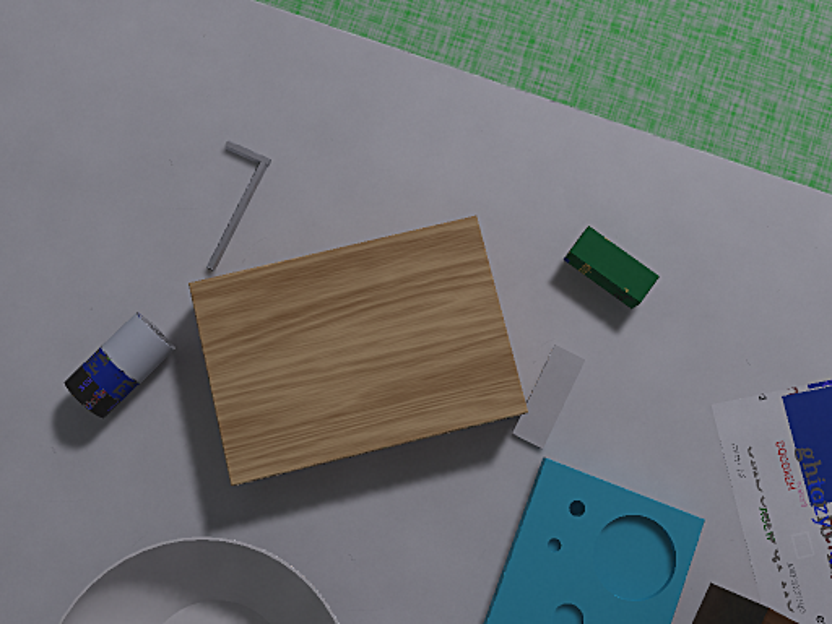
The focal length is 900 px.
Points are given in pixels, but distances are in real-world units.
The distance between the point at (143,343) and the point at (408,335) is 16.2 centimetres.
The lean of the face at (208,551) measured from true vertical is 35 degrees.
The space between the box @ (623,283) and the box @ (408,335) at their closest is 5.3 centimetres.
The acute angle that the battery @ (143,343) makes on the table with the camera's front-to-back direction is 39 degrees.
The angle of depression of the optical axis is 81 degrees.
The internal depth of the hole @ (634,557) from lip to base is 0.6 centimetres.
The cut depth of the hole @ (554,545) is 0.5 centimetres.
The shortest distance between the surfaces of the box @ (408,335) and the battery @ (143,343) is 2.1 centimetres.
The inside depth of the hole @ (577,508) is 1.1 centimetres.
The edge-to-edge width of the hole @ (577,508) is 1.0 centimetres.
